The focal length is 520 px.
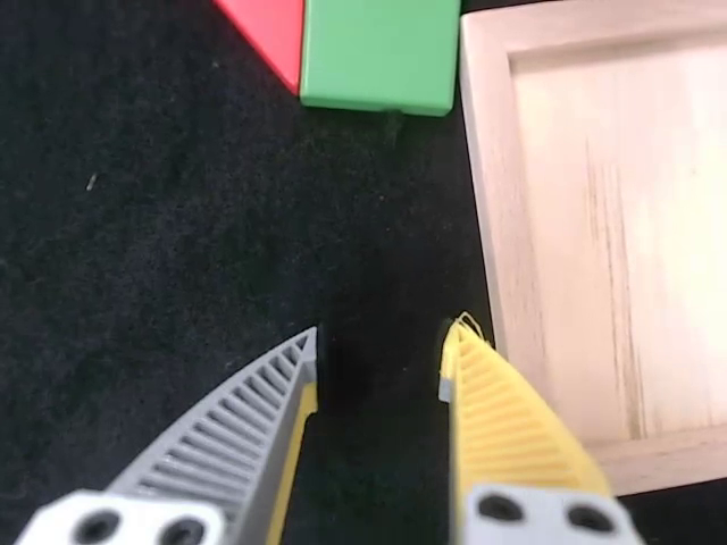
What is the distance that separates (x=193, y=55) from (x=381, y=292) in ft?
0.235

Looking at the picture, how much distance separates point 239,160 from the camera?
123mm

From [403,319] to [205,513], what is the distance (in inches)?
2.76

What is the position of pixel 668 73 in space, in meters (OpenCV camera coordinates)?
(0.077, -0.047, 0.126)

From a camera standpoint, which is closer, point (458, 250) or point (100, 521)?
point (100, 521)

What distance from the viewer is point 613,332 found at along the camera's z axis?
130mm

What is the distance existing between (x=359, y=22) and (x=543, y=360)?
0.294 feet

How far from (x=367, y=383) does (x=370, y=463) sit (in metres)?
0.021

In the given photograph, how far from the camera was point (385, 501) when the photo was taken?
0.431ft

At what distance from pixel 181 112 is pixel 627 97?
10.7 centimetres

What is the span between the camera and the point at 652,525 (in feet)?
0.445

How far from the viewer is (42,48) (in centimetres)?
11.9

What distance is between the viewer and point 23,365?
12.4cm

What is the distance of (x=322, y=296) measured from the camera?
127mm

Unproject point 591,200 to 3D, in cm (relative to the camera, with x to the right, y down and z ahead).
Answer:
(5.9, -1.6, 12.8)

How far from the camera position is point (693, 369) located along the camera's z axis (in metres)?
0.132

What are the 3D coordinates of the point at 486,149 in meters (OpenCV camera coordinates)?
(0.031, -0.027, 0.120)

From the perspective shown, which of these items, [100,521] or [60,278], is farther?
[60,278]

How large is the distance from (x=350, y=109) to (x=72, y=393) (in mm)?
95

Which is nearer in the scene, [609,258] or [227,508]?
[227,508]

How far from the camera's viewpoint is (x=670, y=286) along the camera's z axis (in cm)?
13.1
